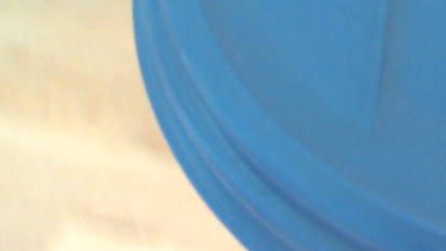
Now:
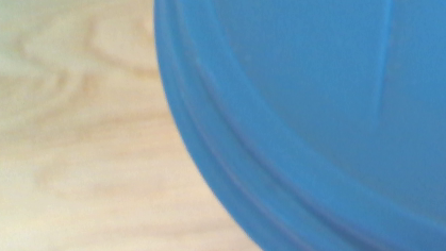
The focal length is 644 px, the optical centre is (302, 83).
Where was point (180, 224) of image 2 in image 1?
[134, 75]
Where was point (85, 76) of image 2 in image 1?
out of view
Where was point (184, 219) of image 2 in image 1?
[139, 72]
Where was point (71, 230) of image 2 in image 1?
[53, 58]
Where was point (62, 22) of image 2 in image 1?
out of view
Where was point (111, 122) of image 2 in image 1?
out of view
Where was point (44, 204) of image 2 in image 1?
[38, 34]
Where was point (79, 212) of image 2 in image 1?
[62, 46]
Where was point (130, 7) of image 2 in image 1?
out of view
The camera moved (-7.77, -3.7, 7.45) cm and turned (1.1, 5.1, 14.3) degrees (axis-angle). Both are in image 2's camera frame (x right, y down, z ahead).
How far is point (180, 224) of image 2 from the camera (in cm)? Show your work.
Match in image 1: (134, 75)
Lens distortion: small
Corrected for the turn = (134, 75) rotated by (-1.1, -5.1, -14.3) degrees = (77, 137)
Disparity in x = 77 − 180 = -103 px
Pixels from centre = 77 − 302 = -225 px
Depth = (focal length × move right − pixels from centre × move ahead) / disparity = (644 × (-7.77) − (-225) × 7.45) / (-103) = (-5003.88 − (-1676.25)) / (-103) = -3327.63 / (-103) = 32.3 cm
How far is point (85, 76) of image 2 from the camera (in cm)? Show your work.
Match in image 1: out of view, so can't triangulate
Estimated depth ≈ 35.4 cm
